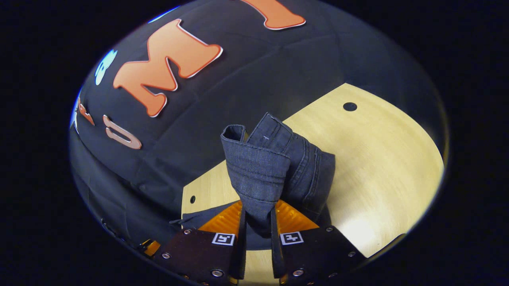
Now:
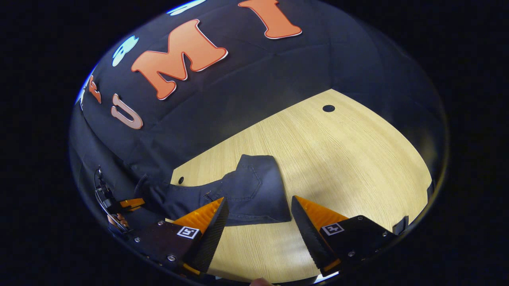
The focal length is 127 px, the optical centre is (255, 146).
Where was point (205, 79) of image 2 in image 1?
[200, 86]
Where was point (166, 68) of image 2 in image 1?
[151, 79]
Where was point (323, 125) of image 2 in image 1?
[349, 129]
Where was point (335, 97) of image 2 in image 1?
[352, 92]
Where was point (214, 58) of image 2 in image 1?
[207, 58]
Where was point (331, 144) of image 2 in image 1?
[362, 152]
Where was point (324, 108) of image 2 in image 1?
[345, 106]
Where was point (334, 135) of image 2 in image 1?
[363, 140]
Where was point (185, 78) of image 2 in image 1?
[175, 87]
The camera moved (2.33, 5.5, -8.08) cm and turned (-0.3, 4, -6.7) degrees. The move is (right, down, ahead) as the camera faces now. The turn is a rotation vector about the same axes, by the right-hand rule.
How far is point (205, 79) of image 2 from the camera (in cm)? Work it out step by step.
Same point in image 1: (200, 86)
Lens distortion: too large to triangulate
Depth by eye ≈ 38.4 cm
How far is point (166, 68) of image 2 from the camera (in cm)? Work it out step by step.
Same point in image 1: (151, 79)
Lens distortion: too large to triangulate
Depth by eye ≈ 29.5 cm
